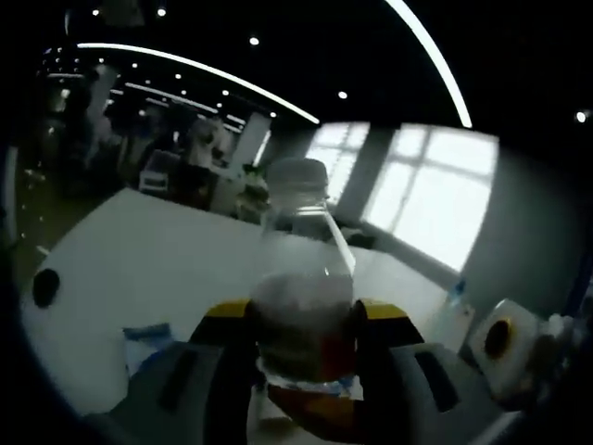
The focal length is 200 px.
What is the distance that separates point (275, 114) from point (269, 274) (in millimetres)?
6057

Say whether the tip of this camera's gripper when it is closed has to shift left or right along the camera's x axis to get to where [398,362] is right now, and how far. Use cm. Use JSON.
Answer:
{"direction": "right", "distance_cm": 3.6}

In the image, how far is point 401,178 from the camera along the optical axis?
258.2 centimetres

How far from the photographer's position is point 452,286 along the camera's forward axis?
1.644 meters

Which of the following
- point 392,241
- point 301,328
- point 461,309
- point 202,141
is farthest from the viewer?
point 392,241

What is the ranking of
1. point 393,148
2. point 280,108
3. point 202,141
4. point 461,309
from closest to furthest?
point 461,309
point 202,141
point 393,148
point 280,108

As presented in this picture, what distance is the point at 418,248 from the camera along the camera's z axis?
84.86 inches

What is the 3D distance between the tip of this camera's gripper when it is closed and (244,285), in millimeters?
478

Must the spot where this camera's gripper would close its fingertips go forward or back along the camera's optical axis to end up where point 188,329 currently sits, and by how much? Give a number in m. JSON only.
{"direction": "forward", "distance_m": 0.169}

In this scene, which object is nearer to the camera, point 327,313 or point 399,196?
point 327,313

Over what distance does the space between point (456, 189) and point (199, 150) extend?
330.4 cm

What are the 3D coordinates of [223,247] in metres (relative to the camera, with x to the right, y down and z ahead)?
(-0.314, 0.116, 0.711)

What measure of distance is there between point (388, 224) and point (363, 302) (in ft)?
9.053

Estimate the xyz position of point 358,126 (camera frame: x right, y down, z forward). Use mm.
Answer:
(1050, -1784, 3506)

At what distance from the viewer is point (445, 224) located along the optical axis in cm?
193.2

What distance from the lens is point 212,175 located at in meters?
2.791

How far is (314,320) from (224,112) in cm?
597.4

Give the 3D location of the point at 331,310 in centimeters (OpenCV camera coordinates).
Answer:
(1.2, 4.2, 8.1)

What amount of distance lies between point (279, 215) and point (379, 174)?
310.7cm

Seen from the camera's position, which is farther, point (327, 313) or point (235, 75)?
point (235, 75)

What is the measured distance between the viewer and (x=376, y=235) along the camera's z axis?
8.918ft

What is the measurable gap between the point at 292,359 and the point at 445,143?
9.784 feet

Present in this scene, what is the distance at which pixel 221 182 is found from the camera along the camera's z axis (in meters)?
2.891

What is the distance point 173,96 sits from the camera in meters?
3.673

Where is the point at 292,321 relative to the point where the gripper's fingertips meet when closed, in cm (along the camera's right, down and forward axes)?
(-0.3, -0.3, -4.4)

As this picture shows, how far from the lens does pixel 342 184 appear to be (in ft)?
11.497

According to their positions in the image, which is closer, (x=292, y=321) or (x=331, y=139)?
(x=292, y=321)
